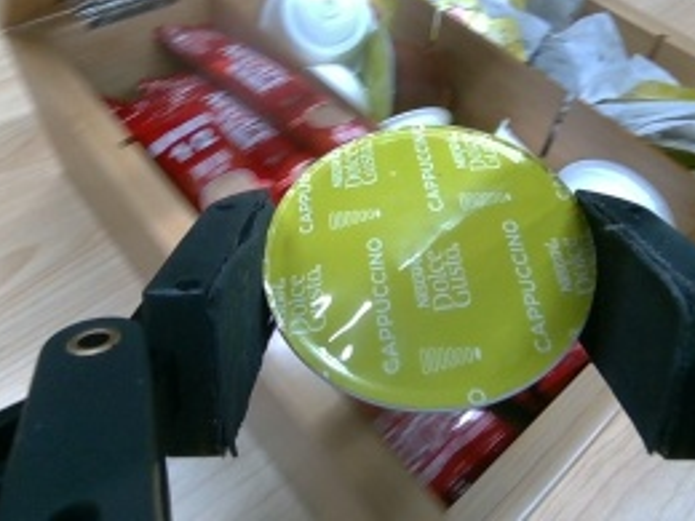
The round yellow-lidded coffee capsule measures 4.6 cm across.
Relative to the camera, the round yellow-lidded coffee capsule sits at a depth of 8.0 cm.
